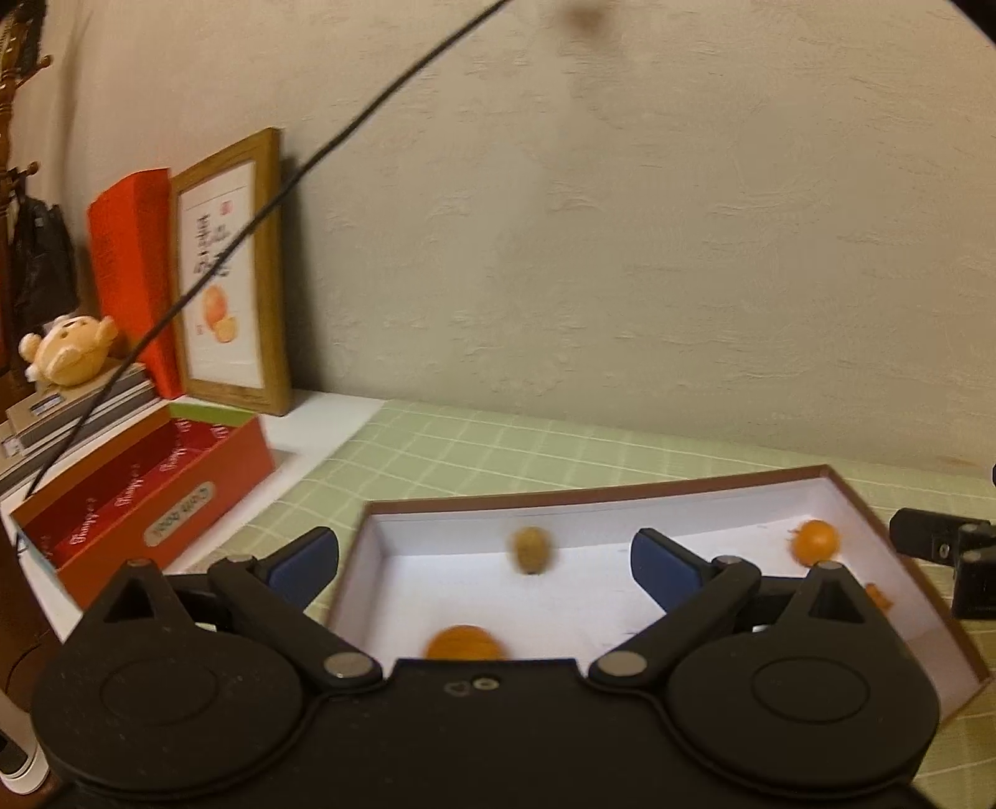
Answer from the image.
<question>Can I get the width of the small tan round fruit near (530,543)? In inches, please. A rough figure will do. Return JSON.</question>
<answer>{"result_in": 1}</answer>
<question>How far is the small tan round fruit near (530,543) away from the orange fruit near (461,641)? In inches, please. A rough figure will do. Return JSON.</question>
<answer>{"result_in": 4}</answer>
